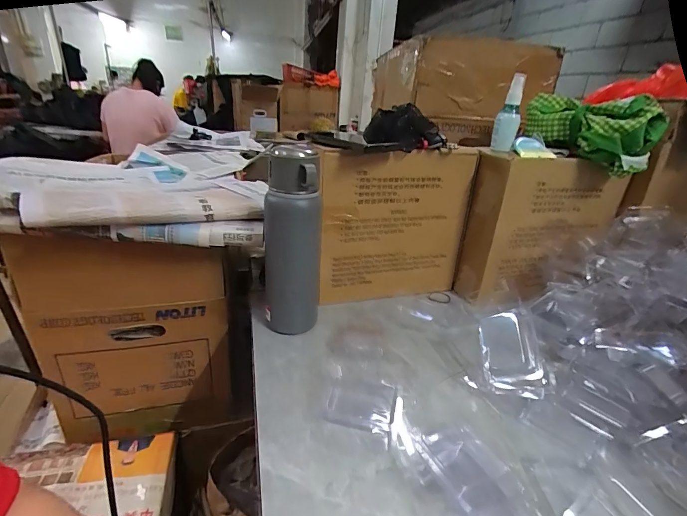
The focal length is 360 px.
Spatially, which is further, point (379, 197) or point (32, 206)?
point (379, 197)

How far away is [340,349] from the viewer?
521 millimetres

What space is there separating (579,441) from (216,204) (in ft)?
1.842

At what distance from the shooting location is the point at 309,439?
387mm

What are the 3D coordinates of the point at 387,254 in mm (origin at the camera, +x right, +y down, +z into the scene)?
(78, -7, 641)

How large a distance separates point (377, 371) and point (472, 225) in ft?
1.103

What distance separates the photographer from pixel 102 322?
2.043ft

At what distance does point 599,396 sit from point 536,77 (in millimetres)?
653

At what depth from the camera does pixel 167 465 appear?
63.6 cm

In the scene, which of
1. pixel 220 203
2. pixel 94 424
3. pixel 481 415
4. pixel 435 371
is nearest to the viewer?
pixel 481 415

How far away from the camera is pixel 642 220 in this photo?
1.958ft

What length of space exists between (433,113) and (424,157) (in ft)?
0.847

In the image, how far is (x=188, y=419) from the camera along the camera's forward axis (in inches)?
30.10

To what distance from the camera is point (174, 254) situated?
626 millimetres

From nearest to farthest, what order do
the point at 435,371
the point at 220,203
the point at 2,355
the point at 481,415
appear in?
the point at 481,415 → the point at 435,371 → the point at 220,203 → the point at 2,355

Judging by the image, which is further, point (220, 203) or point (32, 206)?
point (220, 203)

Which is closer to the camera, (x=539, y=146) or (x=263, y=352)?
(x=263, y=352)

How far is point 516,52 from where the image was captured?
0.725 meters

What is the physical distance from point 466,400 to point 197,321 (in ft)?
1.589

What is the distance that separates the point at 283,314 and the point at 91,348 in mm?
358

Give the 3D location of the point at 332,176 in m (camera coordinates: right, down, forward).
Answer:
(-0.017, -0.124, 0.549)

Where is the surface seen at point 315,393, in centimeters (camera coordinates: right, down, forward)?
(-3.4, 16.9, 44.6)

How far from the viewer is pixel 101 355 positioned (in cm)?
64.8
